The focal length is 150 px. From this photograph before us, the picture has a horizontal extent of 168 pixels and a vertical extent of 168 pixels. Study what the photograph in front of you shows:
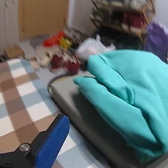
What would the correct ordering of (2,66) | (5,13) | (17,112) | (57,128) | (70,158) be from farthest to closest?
(5,13)
(2,66)
(17,112)
(70,158)
(57,128)

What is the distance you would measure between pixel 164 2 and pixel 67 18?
4.801ft

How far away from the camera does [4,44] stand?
128.9 cm

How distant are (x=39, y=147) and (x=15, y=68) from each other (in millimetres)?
425

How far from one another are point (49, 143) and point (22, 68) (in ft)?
1.351

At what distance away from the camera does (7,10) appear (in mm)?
1134

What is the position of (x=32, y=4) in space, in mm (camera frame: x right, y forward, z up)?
(-735, 1673, 975)

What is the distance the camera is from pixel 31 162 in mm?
70

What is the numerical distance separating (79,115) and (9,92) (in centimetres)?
20.3

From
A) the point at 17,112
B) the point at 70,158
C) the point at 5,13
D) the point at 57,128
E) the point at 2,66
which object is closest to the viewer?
the point at 57,128

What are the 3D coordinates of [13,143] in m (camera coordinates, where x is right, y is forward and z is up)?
(-0.140, 0.247, -0.110)

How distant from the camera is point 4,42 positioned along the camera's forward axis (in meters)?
1.280

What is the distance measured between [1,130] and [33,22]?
6.154ft

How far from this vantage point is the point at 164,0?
37.86 inches

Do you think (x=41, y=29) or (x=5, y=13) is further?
(x=41, y=29)

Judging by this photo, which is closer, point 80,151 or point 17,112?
point 80,151

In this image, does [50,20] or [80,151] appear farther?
[50,20]

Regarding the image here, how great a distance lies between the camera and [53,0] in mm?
1803

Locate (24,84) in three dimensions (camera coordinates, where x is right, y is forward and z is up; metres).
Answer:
(-0.167, 0.389, -0.003)

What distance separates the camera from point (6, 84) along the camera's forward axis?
14.97 inches

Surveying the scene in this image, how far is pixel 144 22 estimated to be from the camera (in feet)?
3.319

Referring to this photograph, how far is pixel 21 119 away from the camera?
11.63 inches

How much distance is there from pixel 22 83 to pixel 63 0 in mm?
1879
